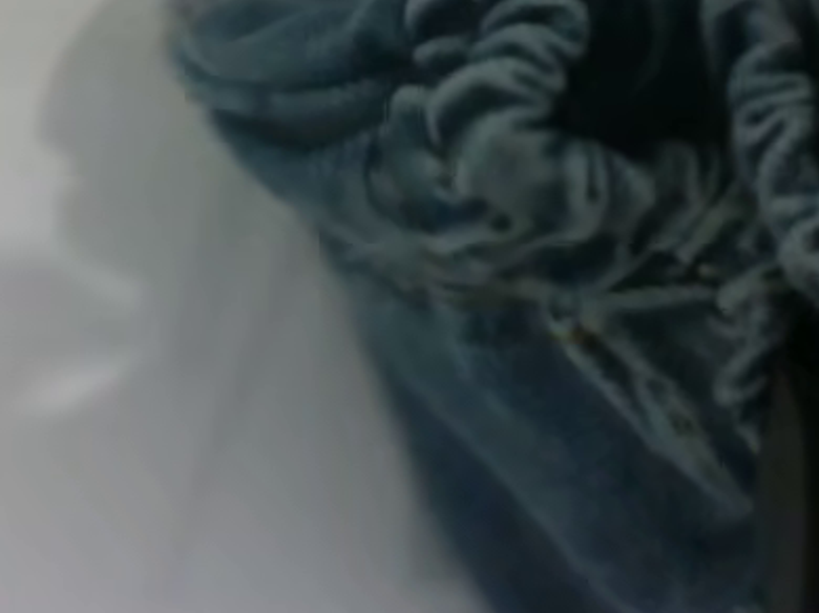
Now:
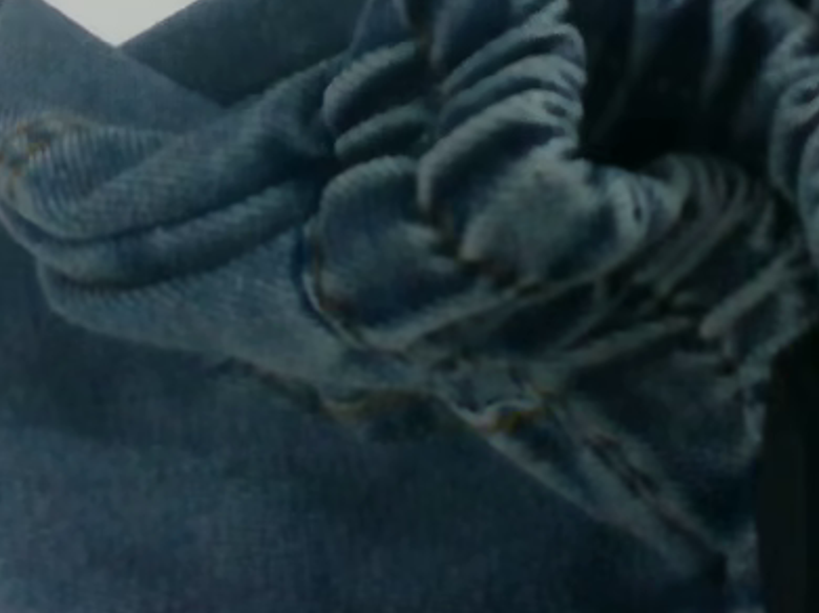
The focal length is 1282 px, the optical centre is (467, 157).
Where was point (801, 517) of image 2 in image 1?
on the gripper
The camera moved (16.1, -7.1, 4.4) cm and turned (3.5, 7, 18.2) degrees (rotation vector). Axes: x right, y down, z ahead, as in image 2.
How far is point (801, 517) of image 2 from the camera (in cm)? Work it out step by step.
In image 1: it moves with the camera, so can't triangulate
Depth ≈ 9.5 cm
